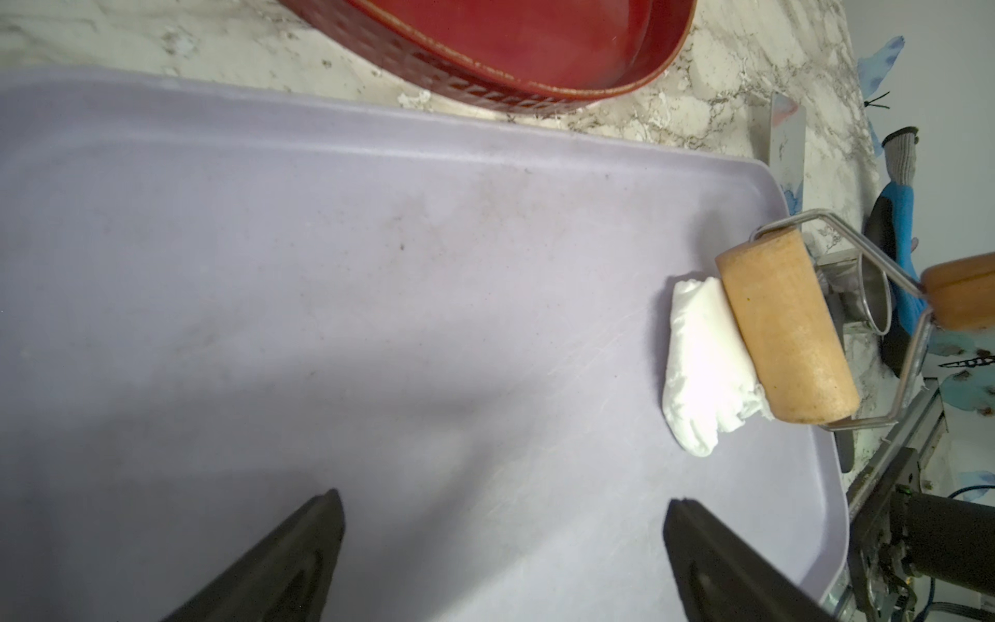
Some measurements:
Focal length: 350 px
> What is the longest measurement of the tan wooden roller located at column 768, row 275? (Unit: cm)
Probably 9.0 cm.
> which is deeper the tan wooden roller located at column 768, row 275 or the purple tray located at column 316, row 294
My answer is the tan wooden roller.
